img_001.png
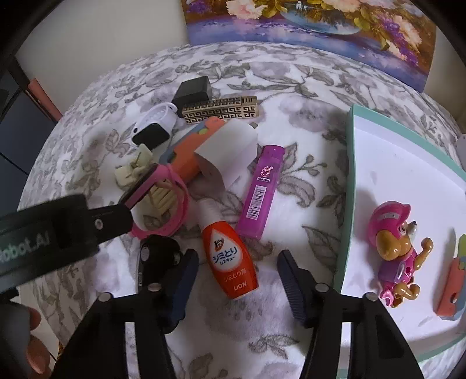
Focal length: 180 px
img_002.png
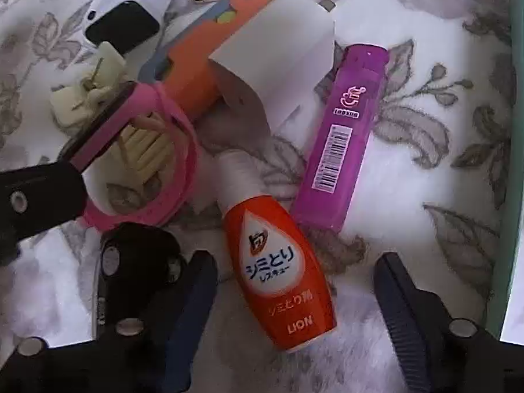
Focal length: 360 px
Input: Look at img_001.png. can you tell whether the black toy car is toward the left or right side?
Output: left
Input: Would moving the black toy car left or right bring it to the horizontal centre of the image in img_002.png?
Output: right
